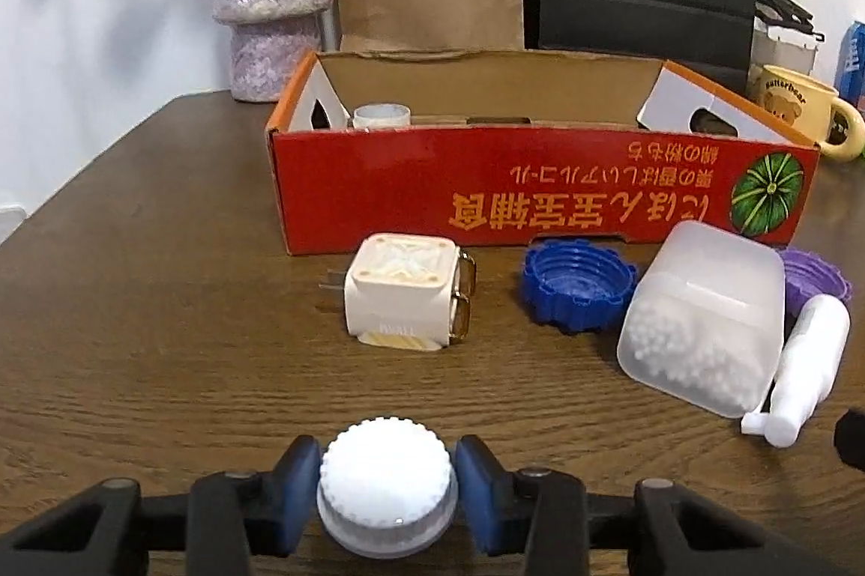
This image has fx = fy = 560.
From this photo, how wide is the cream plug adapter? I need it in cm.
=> 5.1 cm
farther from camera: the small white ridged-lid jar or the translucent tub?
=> the translucent tub
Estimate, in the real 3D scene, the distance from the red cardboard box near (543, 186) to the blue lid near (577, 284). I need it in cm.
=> 6.3 cm
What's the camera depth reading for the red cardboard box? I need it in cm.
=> 27.8 cm
